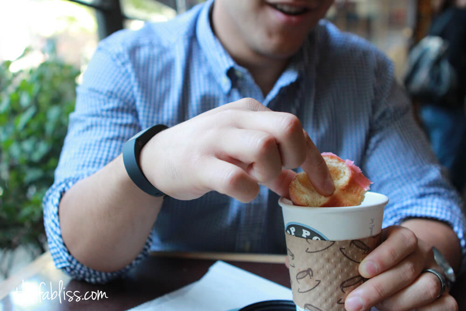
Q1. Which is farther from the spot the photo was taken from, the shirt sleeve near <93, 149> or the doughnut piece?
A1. That's the shirt sleeve.

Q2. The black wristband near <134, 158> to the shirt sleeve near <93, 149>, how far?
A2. Approximately 16.2 cm.

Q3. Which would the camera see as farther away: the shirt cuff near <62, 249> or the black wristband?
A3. That's the shirt cuff.

